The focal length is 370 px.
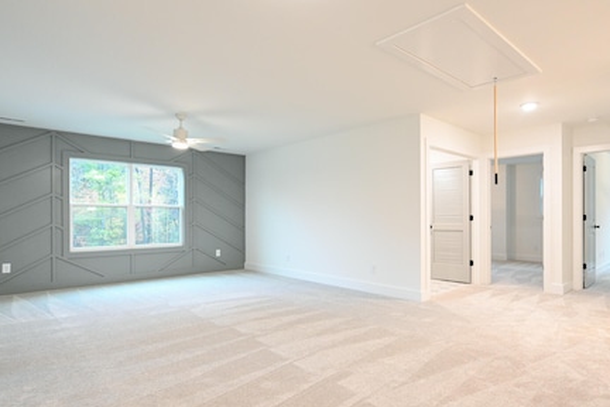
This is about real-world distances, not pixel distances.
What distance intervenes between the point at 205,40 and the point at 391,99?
87.1 inches

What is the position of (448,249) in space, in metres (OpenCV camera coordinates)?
(2.54, 0.82, 6.32)

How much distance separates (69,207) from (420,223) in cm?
557

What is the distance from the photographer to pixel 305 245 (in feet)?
21.8

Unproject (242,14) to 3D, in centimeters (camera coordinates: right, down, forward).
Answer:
(-41, -127, 262)

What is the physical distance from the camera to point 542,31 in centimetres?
268

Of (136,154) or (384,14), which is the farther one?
(136,154)

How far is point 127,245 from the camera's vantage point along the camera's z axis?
6836 mm

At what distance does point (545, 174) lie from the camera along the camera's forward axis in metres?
5.32

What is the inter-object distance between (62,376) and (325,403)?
6.19 feet

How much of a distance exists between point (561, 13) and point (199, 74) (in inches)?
118

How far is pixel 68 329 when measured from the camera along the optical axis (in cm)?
379

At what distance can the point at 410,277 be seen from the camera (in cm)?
486

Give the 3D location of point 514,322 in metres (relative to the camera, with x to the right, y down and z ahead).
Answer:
(2.19, 1.25, 3.66)

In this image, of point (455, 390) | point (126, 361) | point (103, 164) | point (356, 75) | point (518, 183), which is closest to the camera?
point (455, 390)

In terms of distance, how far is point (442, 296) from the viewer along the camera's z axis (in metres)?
5.01

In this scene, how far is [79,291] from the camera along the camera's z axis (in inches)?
230

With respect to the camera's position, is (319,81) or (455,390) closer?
(455,390)

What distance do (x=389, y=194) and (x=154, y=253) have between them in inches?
179

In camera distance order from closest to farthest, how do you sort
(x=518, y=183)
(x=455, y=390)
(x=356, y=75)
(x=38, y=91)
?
1. (x=455, y=390)
2. (x=356, y=75)
3. (x=38, y=91)
4. (x=518, y=183)

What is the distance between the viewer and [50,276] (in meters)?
6.07

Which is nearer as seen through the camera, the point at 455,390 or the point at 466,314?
the point at 455,390

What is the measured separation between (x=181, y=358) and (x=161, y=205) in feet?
15.8
